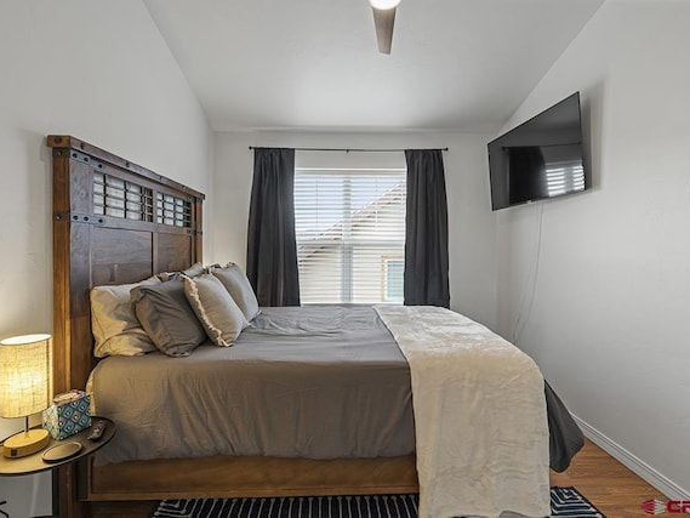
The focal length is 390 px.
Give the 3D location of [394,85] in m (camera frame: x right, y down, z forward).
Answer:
(0.42, -1.45, 3.26)

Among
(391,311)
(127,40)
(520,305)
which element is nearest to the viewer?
(127,40)

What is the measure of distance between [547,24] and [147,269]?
3.09 meters

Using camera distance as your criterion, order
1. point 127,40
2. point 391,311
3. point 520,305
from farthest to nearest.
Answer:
point 520,305
point 391,311
point 127,40

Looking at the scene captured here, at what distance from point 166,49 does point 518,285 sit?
348 centimetres

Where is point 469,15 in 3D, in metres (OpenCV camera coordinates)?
(0.82, -1.59, 2.55)

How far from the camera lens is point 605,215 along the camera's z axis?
244 cm

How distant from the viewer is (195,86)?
3274mm

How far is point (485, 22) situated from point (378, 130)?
1503 mm

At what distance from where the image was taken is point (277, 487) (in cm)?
171

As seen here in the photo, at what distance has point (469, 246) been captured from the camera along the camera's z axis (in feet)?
13.4

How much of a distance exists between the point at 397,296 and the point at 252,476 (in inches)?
106

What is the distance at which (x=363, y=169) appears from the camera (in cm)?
404

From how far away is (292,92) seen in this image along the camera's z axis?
131 inches

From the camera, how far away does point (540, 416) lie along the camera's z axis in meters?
1.67

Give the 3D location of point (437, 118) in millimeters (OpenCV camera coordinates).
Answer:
(892, -1361, 3773)

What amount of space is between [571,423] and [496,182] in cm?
240

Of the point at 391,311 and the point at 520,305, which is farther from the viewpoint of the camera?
the point at 520,305

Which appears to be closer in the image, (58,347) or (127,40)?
(58,347)

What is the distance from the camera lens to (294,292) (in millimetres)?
3863

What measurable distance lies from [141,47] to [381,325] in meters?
2.28

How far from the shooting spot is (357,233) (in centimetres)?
412

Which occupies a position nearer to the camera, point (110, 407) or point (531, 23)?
point (110, 407)
